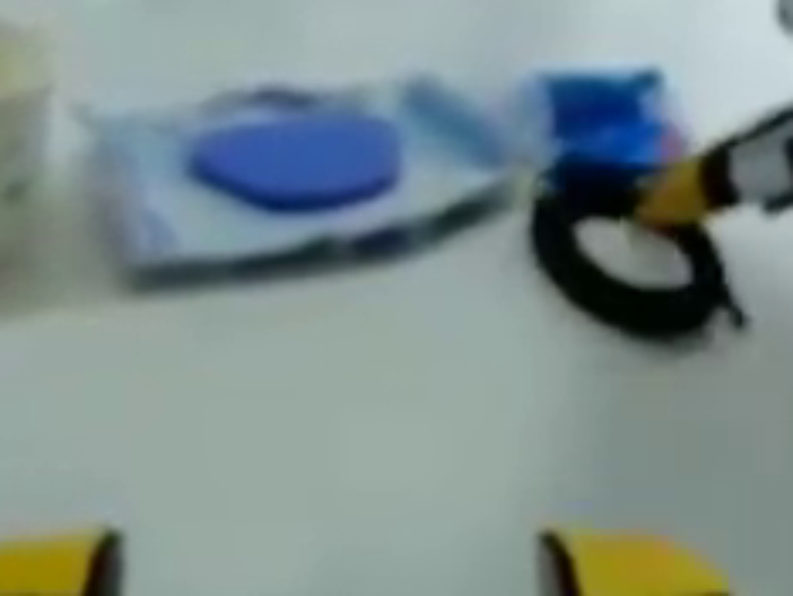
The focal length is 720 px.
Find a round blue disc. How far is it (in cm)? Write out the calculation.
Pixel: (306, 157)
Opposite edges: (191, 160), (401, 160)
Size in the image = 401 - 191 = 210 px
Physical size ~ 9.8 cm
Distance = focal length * physical size / size in the image = 720 * 9.8 / 210 = 33.6 cm
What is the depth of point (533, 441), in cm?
24.4
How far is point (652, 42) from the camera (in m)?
0.62
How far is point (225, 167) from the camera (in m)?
0.31
